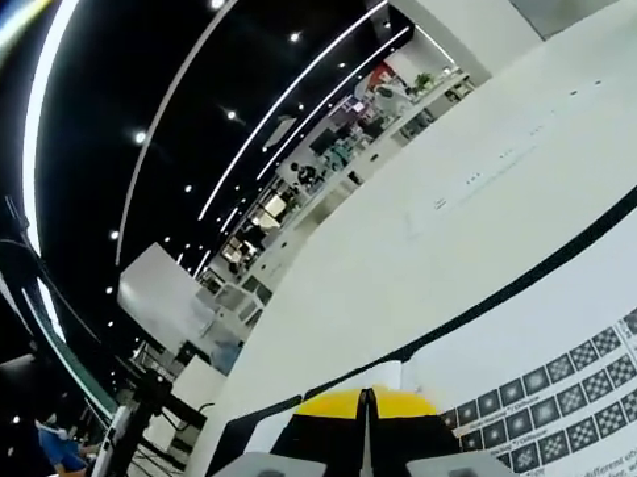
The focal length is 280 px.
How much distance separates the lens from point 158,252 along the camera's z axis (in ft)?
14.38

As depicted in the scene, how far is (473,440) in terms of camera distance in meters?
0.07

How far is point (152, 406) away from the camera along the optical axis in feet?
1.20

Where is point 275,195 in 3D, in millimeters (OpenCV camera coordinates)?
(-891, -899, 5671)

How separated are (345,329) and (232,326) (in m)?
3.29

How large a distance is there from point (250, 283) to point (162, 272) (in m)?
2.18

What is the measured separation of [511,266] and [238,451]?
0.969ft

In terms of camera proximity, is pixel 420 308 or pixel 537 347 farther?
pixel 420 308

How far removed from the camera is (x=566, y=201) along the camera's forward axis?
0.12 m

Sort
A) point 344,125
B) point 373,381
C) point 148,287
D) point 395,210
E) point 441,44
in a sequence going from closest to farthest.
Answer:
point 373,381
point 395,210
point 441,44
point 148,287
point 344,125

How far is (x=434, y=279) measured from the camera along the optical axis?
18.2 centimetres

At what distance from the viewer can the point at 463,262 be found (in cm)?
16.7

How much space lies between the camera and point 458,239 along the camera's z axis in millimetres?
192

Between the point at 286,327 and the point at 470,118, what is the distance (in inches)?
19.57

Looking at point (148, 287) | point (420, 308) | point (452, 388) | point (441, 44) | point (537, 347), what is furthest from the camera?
point (148, 287)

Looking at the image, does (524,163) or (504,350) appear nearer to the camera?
(504,350)

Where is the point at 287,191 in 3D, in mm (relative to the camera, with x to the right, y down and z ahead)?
(-649, -979, 5687)

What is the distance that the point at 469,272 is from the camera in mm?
155

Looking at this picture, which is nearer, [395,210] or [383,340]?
[383,340]

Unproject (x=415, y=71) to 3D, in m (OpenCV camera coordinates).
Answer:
(2.180, -4.238, 5.724)

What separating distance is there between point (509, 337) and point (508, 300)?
2.0 centimetres

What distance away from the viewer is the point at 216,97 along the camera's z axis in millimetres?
3503

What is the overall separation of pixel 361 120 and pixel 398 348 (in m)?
4.94
